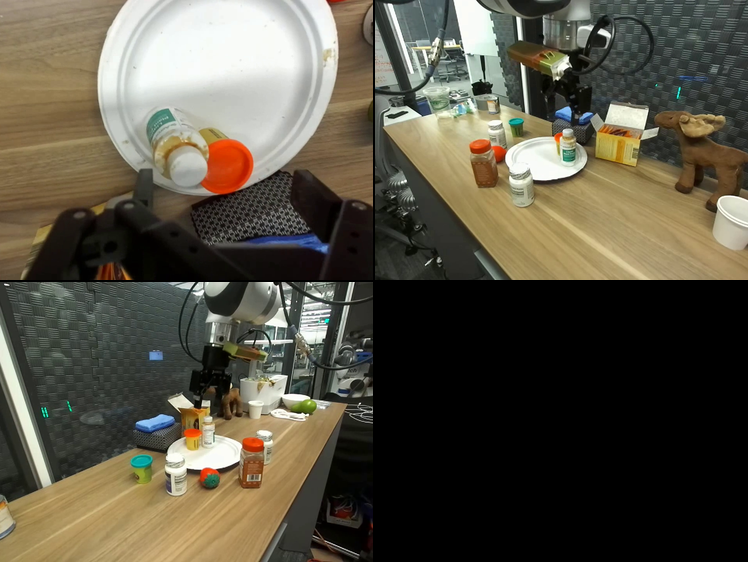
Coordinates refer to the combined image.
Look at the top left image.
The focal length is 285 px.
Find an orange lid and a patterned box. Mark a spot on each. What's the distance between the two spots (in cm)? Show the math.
Orange lid: pixel (227, 165), depth ≈ 24.5 cm
Patterned box: pixel (250, 210), depth ≈ 28.0 cm
Offset in the image plane ≈ 5.6 cm
Depth offset = 28.0 − 24.5 = 3.5 cm
Distance = √(offset in the image plane² + depth offset²) = √(5.6² + 3.5²) = 6.6 cm
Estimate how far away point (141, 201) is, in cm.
12.4
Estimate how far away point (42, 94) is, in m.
0.250
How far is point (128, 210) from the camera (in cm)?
11.3
